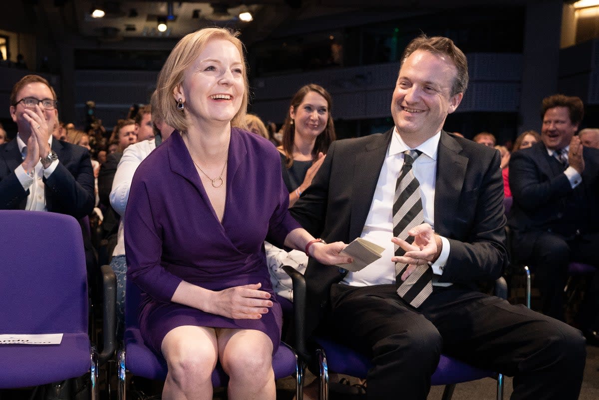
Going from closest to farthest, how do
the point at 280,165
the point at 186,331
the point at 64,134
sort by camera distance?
the point at 186,331 < the point at 280,165 < the point at 64,134

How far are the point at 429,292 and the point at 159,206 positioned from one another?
960 millimetres

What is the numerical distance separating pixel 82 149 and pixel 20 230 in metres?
1.08

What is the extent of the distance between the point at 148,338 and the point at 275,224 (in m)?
0.60

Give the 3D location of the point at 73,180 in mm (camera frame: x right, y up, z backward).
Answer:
(-1078, 94, -2744)

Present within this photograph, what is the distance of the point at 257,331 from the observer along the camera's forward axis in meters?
1.80

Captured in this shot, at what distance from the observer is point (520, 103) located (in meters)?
10.9

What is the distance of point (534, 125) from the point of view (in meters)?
10.7

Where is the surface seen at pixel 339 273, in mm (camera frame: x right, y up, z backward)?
(145, -267, -2104)

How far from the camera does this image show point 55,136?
535 centimetres

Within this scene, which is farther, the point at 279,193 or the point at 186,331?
the point at 279,193

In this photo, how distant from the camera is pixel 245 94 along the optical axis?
207 cm

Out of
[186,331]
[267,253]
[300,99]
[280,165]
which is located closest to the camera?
[186,331]

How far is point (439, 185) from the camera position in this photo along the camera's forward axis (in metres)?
2.11

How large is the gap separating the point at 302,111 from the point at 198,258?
7.09 ft

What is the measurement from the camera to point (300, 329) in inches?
79.0

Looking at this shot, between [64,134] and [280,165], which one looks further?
[64,134]

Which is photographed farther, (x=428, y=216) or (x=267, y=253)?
(x=267, y=253)

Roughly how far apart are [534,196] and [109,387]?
8.87ft

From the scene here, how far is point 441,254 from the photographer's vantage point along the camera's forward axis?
193cm

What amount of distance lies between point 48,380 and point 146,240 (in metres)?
0.51

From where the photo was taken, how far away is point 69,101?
607 inches

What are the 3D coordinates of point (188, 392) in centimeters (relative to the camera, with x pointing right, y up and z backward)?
(-31, -54, -163)
